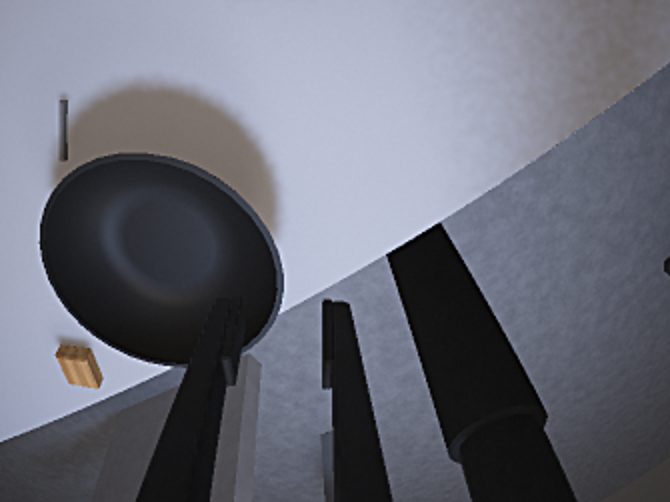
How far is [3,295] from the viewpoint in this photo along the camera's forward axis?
23.6cm

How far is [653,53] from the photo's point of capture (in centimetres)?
18.1

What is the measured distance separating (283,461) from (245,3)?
204.9cm

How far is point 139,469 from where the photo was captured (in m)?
1.259

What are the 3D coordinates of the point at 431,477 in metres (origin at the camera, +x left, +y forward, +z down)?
(-0.521, 2.092, 1.246)

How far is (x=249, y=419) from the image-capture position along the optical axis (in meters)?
1.240

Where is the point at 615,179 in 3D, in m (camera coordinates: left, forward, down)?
(-0.936, 1.205, -0.203)

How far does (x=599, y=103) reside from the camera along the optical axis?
196 mm

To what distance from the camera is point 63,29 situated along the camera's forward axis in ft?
0.506

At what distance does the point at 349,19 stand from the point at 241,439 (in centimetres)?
121.3

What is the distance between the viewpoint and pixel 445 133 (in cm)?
19.9

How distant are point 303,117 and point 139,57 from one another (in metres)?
0.083

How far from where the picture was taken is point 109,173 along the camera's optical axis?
6.96 inches
